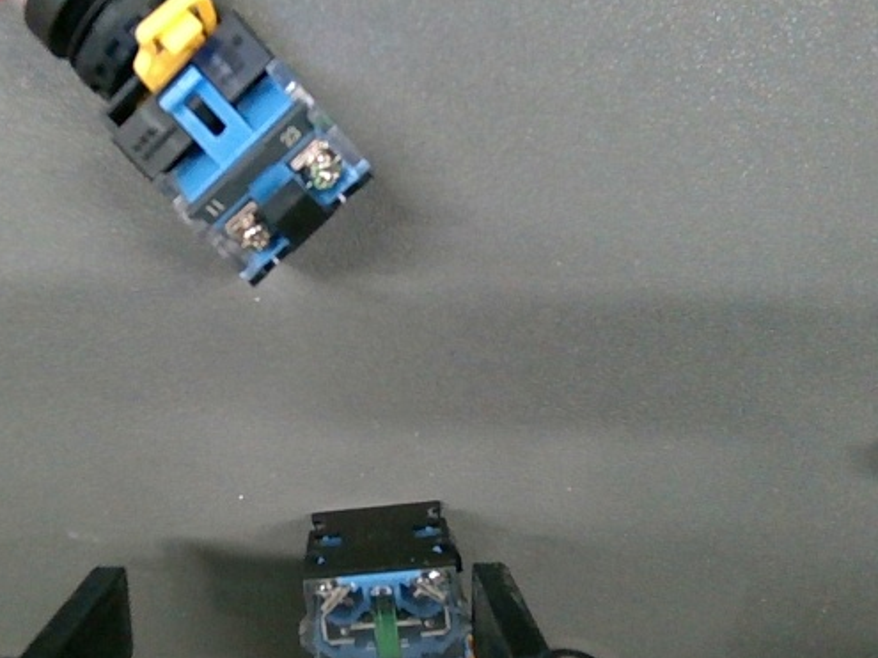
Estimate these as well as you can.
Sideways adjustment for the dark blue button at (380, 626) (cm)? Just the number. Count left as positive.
-1.8
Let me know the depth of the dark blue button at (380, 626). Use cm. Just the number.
14.7
